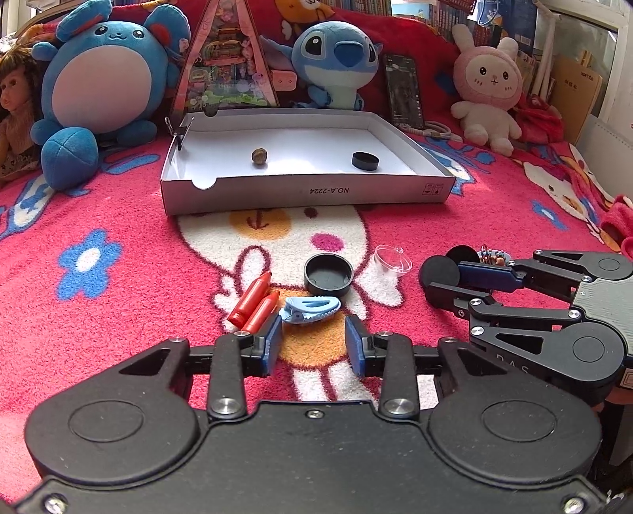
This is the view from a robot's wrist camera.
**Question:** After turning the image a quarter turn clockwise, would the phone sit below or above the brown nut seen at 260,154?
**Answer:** below

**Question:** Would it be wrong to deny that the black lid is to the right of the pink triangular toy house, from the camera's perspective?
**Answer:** yes

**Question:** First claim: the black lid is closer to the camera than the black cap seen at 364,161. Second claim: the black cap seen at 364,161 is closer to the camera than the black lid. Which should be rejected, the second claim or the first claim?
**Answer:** the second claim

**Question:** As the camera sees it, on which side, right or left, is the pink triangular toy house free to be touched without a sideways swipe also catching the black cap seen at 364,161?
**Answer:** left

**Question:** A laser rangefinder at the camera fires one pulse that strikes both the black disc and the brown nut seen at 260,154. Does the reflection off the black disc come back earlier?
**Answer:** yes

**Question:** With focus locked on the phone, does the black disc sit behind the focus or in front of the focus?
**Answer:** in front of the focus

